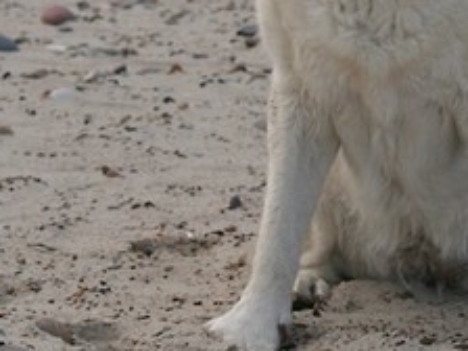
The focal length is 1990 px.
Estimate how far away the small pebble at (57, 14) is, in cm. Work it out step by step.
Edge pixels: (40, 15), (74, 15)
Real size ≈ 12.3 cm
Size in the image = 74 − 40 = 34 px
Distance = focal length × real size / size in the image = 1990 × 12.3 / 34 = 719.9 cm
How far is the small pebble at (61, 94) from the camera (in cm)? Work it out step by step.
Edge pixels: (48, 96), (77, 93)
Real size ≈ 9.2 cm
Size in the image = √((77 − 48)² + (96 − 93)²) = 29 px
Distance = focal length × real size / size in the image = 1990 × 9.2 / 29 = 631.3 cm
